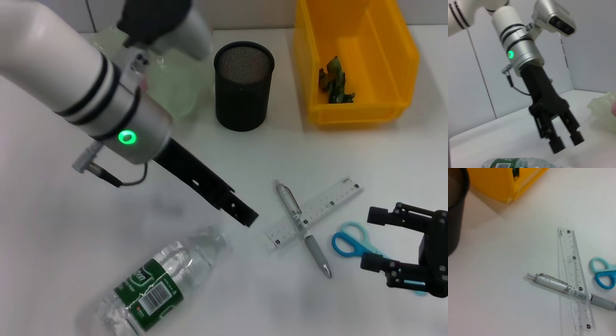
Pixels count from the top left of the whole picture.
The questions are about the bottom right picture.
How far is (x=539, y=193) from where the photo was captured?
1.192 feet

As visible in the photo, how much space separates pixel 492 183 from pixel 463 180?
89 mm

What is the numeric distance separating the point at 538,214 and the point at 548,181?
0.081 metres

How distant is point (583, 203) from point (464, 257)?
23.6 centimetres

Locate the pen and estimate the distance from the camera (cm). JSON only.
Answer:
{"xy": [573, 290], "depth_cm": 29.1}

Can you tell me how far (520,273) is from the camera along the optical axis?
0.286 m

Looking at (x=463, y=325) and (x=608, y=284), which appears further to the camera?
(x=608, y=284)

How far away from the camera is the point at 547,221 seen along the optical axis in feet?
1.122

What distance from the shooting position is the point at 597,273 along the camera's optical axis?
0.326 metres

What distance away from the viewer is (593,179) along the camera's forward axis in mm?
433

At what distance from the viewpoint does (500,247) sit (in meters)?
0.293

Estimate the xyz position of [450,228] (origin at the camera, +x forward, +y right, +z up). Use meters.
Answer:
(0.208, -0.078, 0.023)

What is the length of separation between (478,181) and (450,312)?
178 mm

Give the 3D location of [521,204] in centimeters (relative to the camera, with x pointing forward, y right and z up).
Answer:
(33.9, -1.6, 7.5)

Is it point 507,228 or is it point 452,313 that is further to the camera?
point 507,228

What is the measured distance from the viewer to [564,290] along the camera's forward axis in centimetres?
29.0

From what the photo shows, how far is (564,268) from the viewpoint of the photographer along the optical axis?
31.3 centimetres

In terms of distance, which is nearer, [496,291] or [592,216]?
[496,291]
